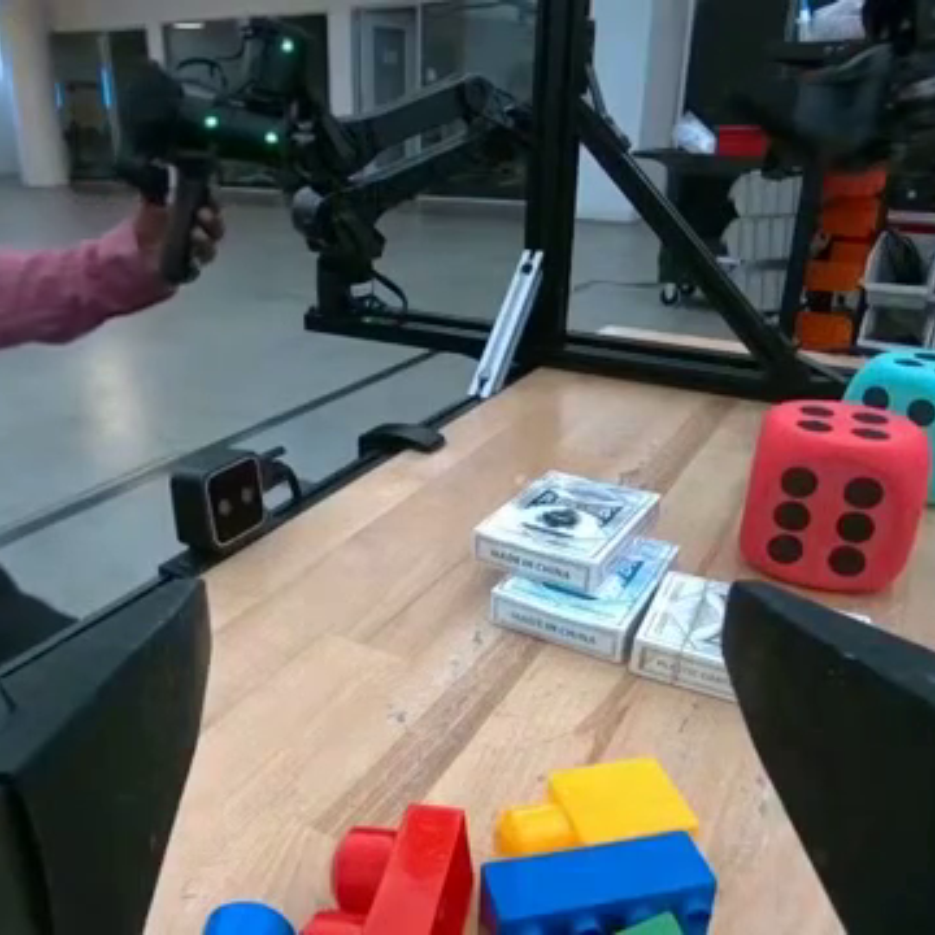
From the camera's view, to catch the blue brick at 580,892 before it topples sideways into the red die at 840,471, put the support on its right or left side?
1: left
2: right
2
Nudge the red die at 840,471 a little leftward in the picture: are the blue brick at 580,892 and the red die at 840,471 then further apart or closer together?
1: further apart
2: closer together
2
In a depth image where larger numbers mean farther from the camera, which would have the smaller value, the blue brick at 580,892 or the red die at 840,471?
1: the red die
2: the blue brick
2
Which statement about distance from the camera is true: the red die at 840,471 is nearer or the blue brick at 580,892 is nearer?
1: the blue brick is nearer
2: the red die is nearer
1
